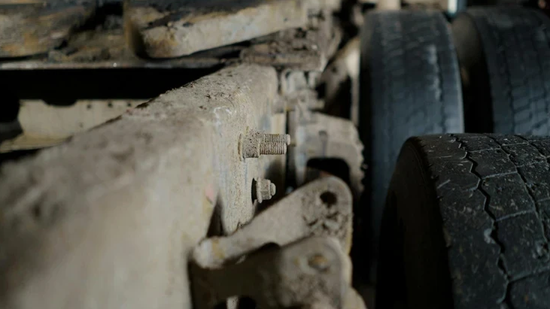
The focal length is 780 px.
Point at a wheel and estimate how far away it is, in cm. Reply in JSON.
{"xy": [402, 95], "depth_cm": 201.8}
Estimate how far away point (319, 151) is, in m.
1.98
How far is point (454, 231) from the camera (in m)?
1.26
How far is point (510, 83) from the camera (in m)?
2.06
